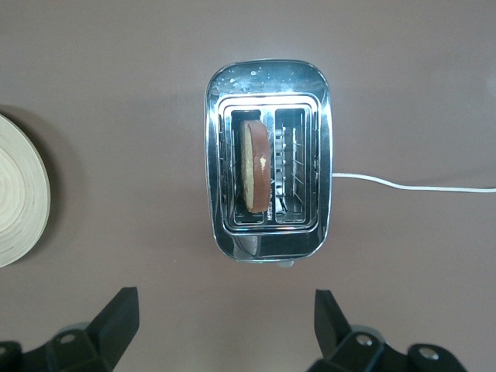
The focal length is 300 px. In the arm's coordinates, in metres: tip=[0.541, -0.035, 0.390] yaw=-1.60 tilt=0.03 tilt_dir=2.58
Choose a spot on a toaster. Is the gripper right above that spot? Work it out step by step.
Toaster: pixel (281, 93)
Where the gripper would land: (242, 208)
Error right in the image ≈ 0.048 m
Error up in the image ≈ 0.140 m
Image right, in the arm's axes = (cos(yaw), sin(yaw)) = (cos(-1.60), sin(-1.60)) = (-0.029, -1.000)
Image up, in the arm's axes = (-sin(yaw), cos(yaw)) = (1.000, -0.029)
Move = error right × image right + error up × image up = 0.048 × (-0.029, -1.000) + 0.140 × (1.000, -0.029) = (0.139, -0.052) m
Target = tip + move = (0.541, -0.035) + (0.139, -0.052) = (0.680, -0.087) m
Distance to move = √(0.139² + (-0.052)²) = 0.148 m
Lined up (within 0.02 m)? 0.148 ≥ 0.02, so no
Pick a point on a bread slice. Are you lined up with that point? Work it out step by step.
Bread slice: pixel (256, 146)
Where the gripper would land: (242, 208)
Error right in the image ≈ 0.017 m
Error up in the image ≈ 0.079 m
Image right, in the arm's axes = (cos(yaw), sin(yaw)) = (cos(-1.60), sin(-1.60)) = (-0.029, -1.000)
Image up, in the arm's axes = (-sin(yaw), cos(yaw)) = (1.000, -0.029)
Move = error right × image right + error up × image up = 0.017 × (-0.029, -1.000) + 0.079 × (1.000, -0.029) = (0.079, -0.019) m
Target = tip + move = (0.541, -0.035) + (0.079, -0.019) = (0.620, -0.054) m
Distance to move = √(0.079² + (-0.019)²) = 0.081 m
Lined up (within 0.02 m)? 0.081 ≥ 0.02, so no
